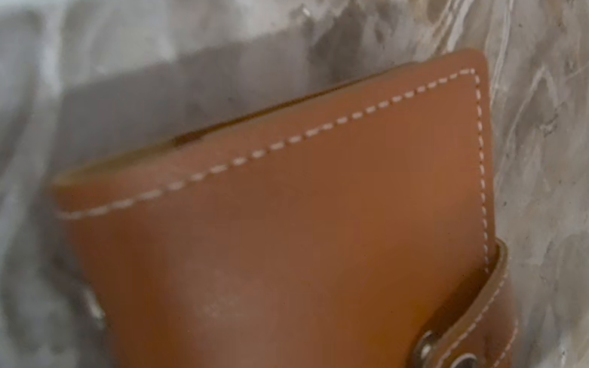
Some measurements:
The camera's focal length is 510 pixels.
Which is closer to the camera if you compare the surface at column 464, row 289 and the surface at column 200, row 295?
the surface at column 200, row 295
Give the depth of the surface at column 391, row 91 relative to the camera. (in cm)
8.5 cm
Can you estimate how far the surface at column 200, row 295 is from the surface at column 391, row 91? (in cm)
4.3 cm
